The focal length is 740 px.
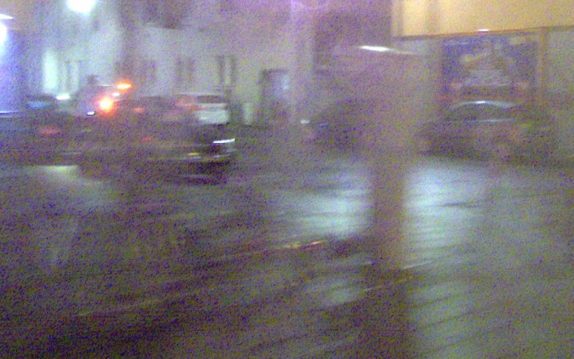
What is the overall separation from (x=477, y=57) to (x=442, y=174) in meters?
9.88

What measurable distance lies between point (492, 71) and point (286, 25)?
1165 centimetres

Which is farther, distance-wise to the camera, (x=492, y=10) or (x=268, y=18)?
(x=268, y=18)

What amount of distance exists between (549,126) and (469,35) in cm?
590

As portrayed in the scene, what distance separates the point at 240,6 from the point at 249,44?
1.91 meters

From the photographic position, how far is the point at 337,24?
1221 inches

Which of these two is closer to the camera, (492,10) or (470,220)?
(470,220)

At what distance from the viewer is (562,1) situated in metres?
20.3

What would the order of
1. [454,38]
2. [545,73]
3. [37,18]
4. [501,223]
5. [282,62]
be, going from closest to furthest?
1. [501,223]
2. [37,18]
3. [545,73]
4. [454,38]
5. [282,62]

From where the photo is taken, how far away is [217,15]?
36.0 m

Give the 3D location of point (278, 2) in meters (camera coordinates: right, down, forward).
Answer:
(-0.39, -7.58, 32.22)

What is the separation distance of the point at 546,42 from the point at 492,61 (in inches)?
73.8

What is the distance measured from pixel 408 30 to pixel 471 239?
7.01 metres

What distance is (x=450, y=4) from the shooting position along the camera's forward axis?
23.3m

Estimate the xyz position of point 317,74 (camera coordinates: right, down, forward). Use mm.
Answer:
(1347, -4444, 31984)

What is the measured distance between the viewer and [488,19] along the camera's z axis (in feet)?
73.0

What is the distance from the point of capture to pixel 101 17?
46923 millimetres

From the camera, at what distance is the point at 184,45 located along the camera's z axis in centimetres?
3872

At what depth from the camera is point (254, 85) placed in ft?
111

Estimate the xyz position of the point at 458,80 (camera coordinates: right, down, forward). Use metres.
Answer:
(5.49, -3.05, 23.32)

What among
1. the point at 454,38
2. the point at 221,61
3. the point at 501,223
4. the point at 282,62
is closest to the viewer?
the point at 501,223

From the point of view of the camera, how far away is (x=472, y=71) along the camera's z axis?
2292 centimetres

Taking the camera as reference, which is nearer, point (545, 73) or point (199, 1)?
point (545, 73)
